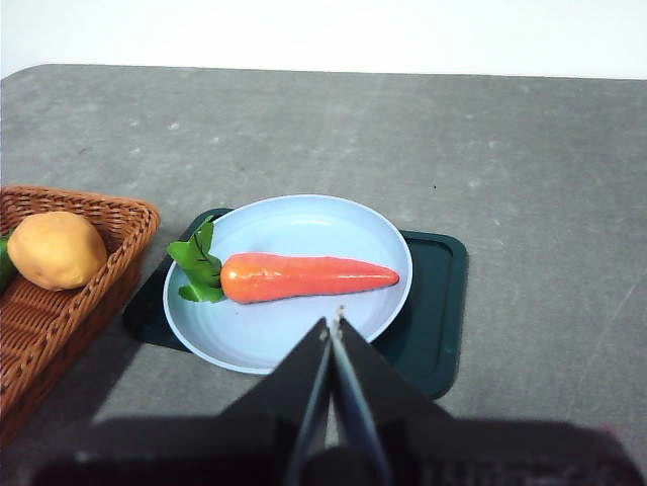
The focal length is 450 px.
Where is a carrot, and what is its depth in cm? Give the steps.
Pixel: (253, 277)
Opposite edges: (220, 277), (398, 277)
Size in pixels = 398 - 220 = 178 px
Physical size ≈ 14.0 cm
Depth = focal length × physical size / size in pixels = 450 × 14.0 / 178 = 35.4 cm
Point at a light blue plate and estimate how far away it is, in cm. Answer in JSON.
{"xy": [246, 338], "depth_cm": 35.0}
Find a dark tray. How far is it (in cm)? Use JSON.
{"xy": [419, 343], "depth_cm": 33.9}
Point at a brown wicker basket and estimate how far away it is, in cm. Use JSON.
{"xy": [55, 326], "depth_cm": 30.1}
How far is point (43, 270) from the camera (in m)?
0.35
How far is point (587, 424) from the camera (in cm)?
29.0
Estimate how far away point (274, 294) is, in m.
0.36
